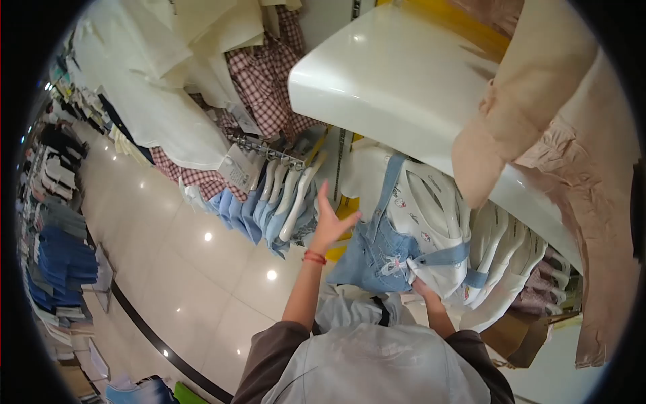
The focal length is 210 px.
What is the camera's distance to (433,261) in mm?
379

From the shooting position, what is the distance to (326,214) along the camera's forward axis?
42.3 centimetres

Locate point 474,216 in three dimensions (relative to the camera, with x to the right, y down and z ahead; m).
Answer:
(0.279, 0.011, 0.332)

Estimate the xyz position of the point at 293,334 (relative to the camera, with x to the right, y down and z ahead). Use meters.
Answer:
(-0.064, 0.215, 0.312)

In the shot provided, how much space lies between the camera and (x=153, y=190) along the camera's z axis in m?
1.606

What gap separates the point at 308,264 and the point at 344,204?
36.12 inches

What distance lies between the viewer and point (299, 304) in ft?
1.246

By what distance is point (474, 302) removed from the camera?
318 mm

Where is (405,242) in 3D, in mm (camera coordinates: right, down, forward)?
(168, 69, 439)

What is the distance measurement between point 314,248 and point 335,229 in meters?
0.056

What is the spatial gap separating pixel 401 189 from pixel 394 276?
0.783 feet

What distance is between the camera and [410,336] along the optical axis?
0.257 m

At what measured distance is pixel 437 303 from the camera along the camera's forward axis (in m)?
0.419

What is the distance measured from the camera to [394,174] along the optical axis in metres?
0.373

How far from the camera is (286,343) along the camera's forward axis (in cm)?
28.3

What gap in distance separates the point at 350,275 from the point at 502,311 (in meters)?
0.505
